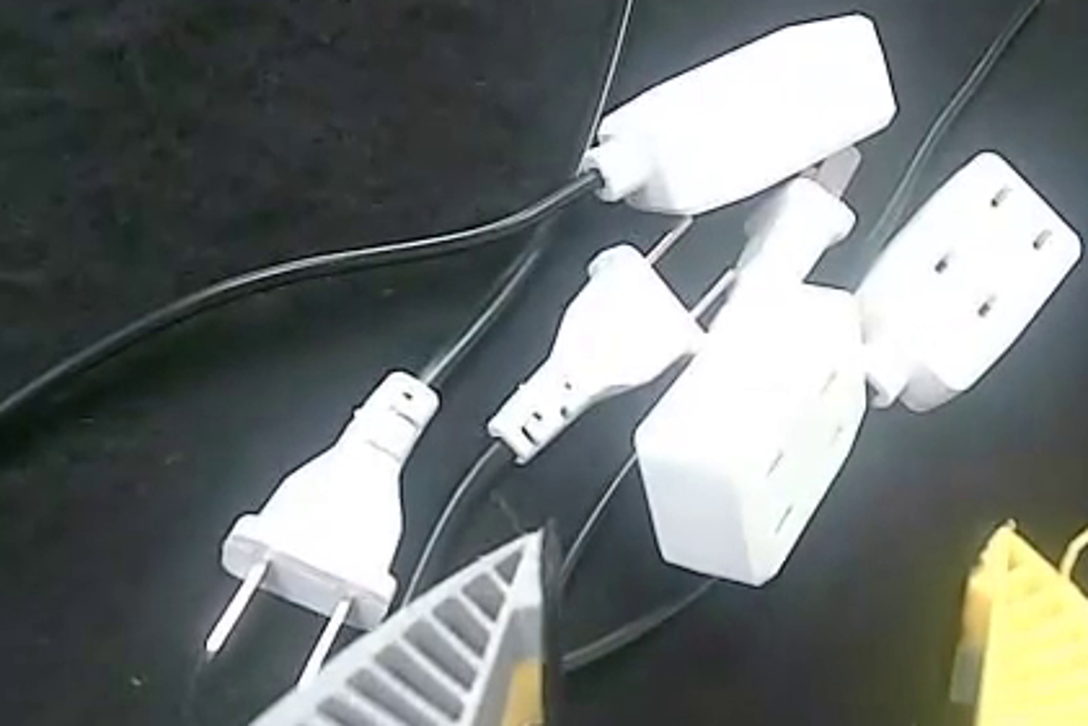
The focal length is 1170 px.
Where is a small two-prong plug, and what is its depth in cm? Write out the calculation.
Position in the image: (321, 543)
Endpoints: (261, 506), (399, 539)
Size in the image = √((399 - 261)² + (539 - 506)²) = 142 px
Physical size ≈ 2.0 cm
Depth = focal length · physical size / size in the image = 1170 · 2.0 / 142 = 16.5 cm
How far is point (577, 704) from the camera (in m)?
0.185
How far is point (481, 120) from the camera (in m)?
0.213
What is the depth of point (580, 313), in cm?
19.8
